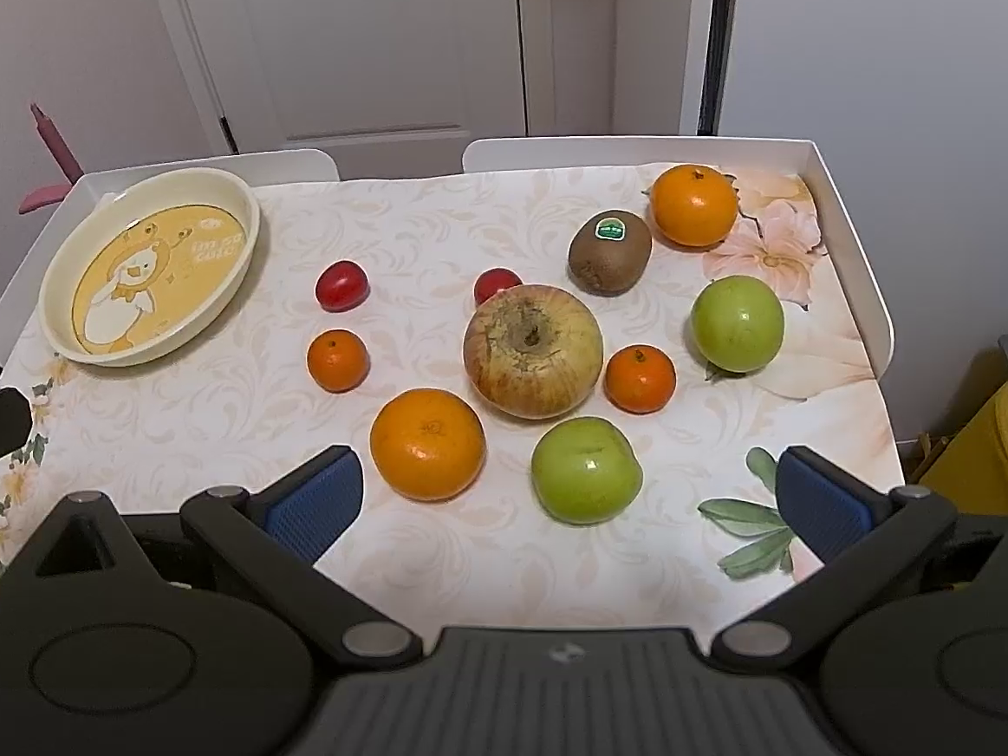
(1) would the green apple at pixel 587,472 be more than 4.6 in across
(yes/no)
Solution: No.
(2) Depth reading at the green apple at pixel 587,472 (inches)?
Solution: About 11.5 in from the camera.
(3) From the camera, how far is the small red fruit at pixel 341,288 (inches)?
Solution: Somewhere near 15.8 in.
